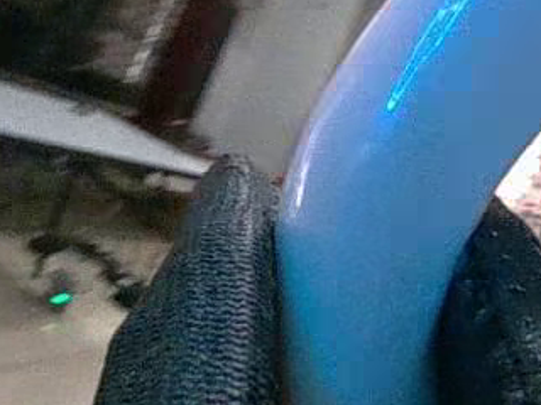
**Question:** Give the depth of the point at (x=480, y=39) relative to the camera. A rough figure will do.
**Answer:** Its depth is about 7cm.

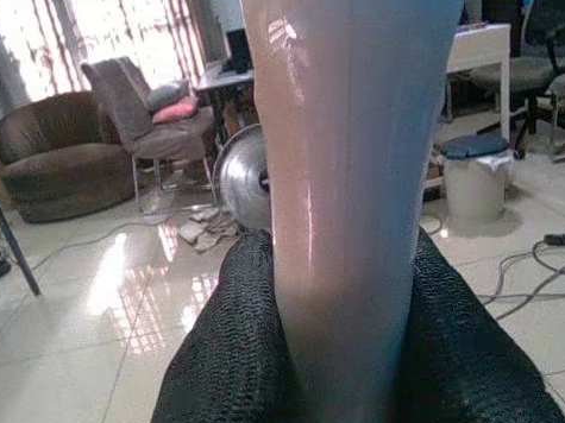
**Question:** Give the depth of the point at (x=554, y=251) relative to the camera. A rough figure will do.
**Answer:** Its depth is about 147cm.

